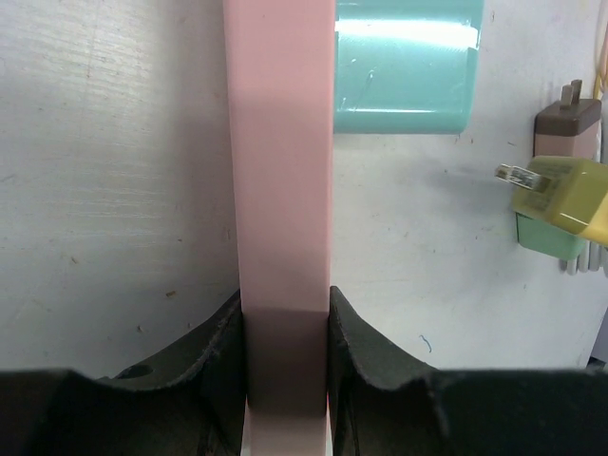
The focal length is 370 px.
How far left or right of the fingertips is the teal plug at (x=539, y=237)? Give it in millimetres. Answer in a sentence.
The arm's lateral step to align the jaws with the teal plug at (x=539, y=237) is 172 mm right.
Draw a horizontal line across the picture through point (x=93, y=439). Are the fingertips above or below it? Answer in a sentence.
In the picture, the fingertips are above point (x=93, y=439).
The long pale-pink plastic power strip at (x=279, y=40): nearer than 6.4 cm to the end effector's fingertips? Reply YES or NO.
NO
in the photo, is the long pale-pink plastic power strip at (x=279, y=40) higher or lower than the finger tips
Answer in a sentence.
The long pale-pink plastic power strip at (x=279, y=40) is higher in the photo.
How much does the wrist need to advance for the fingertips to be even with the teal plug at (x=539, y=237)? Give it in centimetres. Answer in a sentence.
Along the tool axis, the teal plug at (x=539, y=237) sits beyond the tool tip by 9.0 cm.
